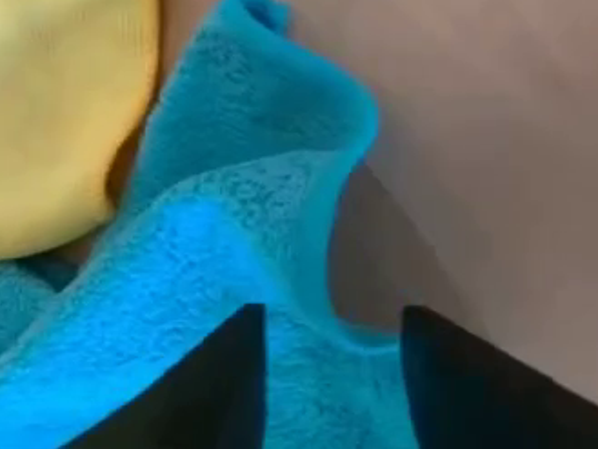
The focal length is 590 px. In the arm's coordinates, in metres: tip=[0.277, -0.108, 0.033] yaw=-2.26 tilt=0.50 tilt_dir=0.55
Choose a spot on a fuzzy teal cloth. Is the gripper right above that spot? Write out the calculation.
Fuzzy teal cloth: pixel (202, 257)
Going straight down, the gripper lands at: (409, 282)
Gap right in the picture ≈ -0.039 m
Gap up in the picture ≈ 0.009 m
Picture right, in the arm's axes = (cos(yaw), sin(yaw)) = (cos(-2.26), sin(-2.26)) = (-0.636, -0.772)
Picture up, in the arm's axes = (-sin(yaw), cos(yaw)) = (0.772, -0.636)
Move = gap right * picture right + gap up * picture up = -0.039 * (-0.636, -0.772) + 0.009 * (0.772, -0.636) = (0.032, 0.024) m
New position = tip + move = (0.277, -0.108) + (0.032, 0.024) = (0.309, -0.084) m
Length of the move = sqrt(0.032^2 + 0.024^2) = 0.040 m
Lined up (within 0.02 m)? 0.040 >= 0.02, so no
